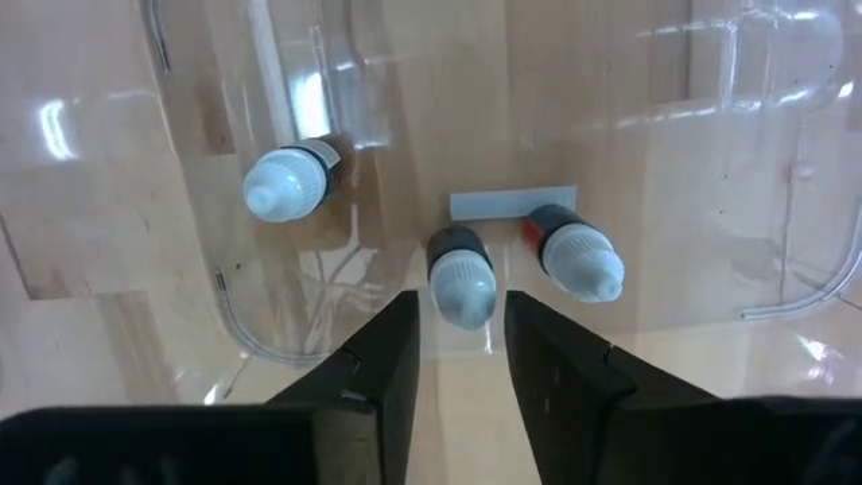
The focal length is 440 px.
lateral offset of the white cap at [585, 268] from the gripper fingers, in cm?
right by 2.8

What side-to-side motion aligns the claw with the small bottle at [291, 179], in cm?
left by 4.2

